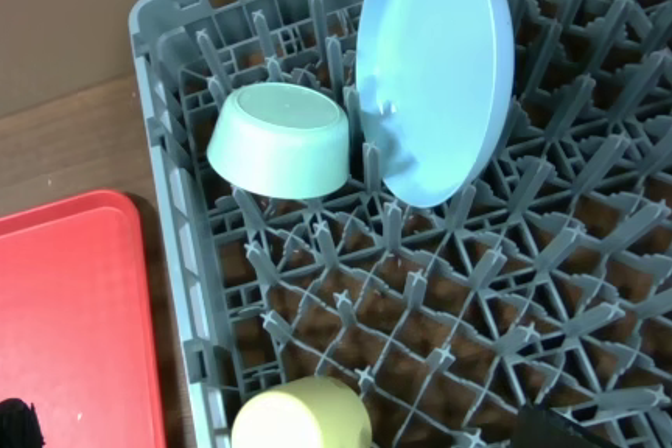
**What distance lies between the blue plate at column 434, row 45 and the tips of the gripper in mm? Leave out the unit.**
332

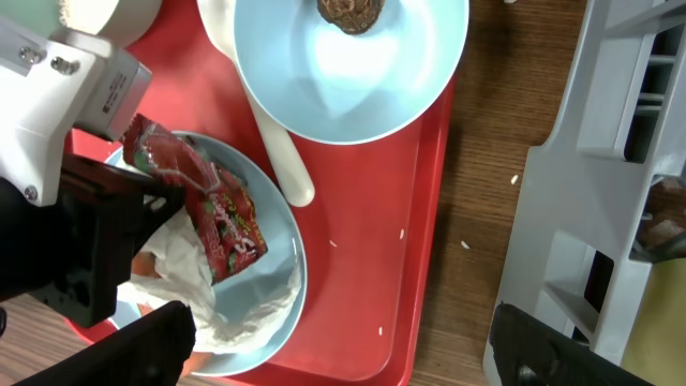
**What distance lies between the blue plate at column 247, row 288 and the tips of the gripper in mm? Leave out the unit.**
184

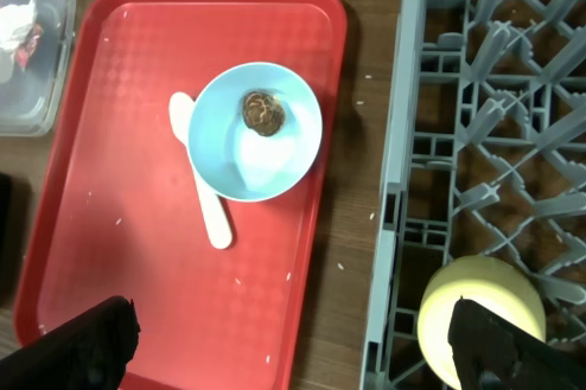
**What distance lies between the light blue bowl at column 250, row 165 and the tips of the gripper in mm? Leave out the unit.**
273

